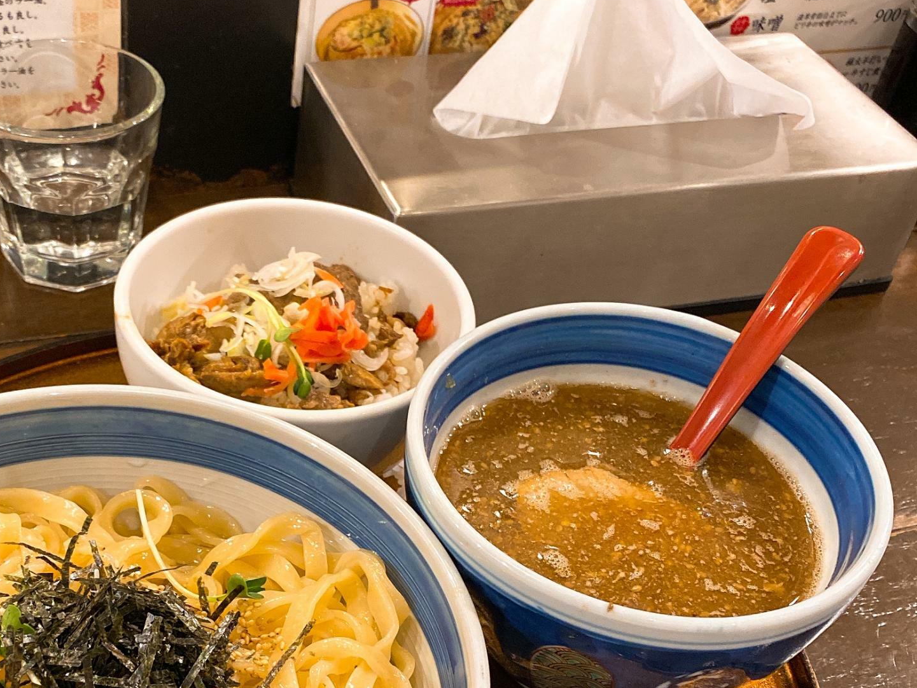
(1) depth of the white tissue
(A) 60.1 centimeters
(B) 37.2 centimeters
Solution: (A)
(2) What's the distance from my viewpoint to the bowl of dipping broth at (638, 513)?
(A) 93.1 centimeters
(B) 192.9 centimeters
(C) 44.9 centimeters
Solution: (C)
(3) Tell me the distance between the drinking glass at (63, 153) and pixel (546, 278).
(A) 4.9 centimeters
(B) 19.2 centimeters
(C) 9.7 centimeters
Solution: (B)
(4) How much extra depth does pixel (890, 186) have over pixel (345, 363)?
(A) 5.0 centimeters
(B) 9.0 centimeters
Solution: (B)
(5) Which object has the greater depth, the drinking glass or pixel (760, 380)?
(A) the drinking glass
(B) pixel (760, 380)
Solution: (A)
(6) Does the gap between the lens and pixel (546, 278) exceed 84 centimeters?
(A) Yes
(B) No
Solution: (B)
(7) dist the bowl of dipping broth at (638, 513) to the white tissue at (610, 60)?
(A) 6.8 centimeters
(B) 12.6 centimeters
(C) 23.2 centimeters
(D) 3.7 centimeters
Solution: (C)
